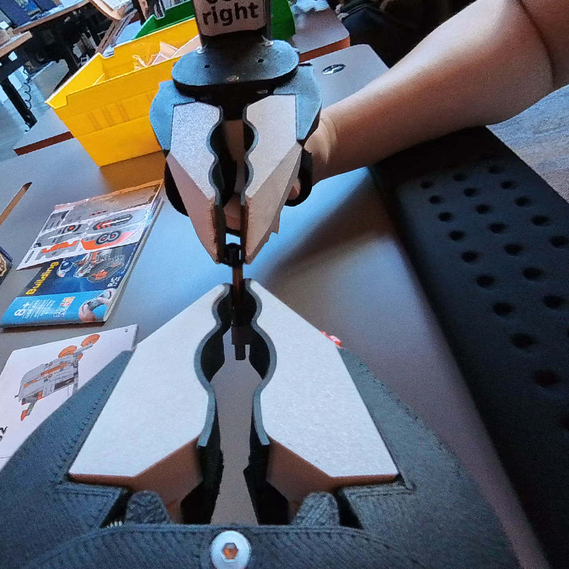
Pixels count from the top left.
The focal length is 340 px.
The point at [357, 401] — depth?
~8.0 cm.
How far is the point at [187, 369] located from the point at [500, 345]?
~17.0 cm.
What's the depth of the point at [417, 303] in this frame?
~23.9 cm.
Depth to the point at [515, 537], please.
~14.7 cm.
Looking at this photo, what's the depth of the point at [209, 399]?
~7.6 cm.
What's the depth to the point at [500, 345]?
~18.8 cm.
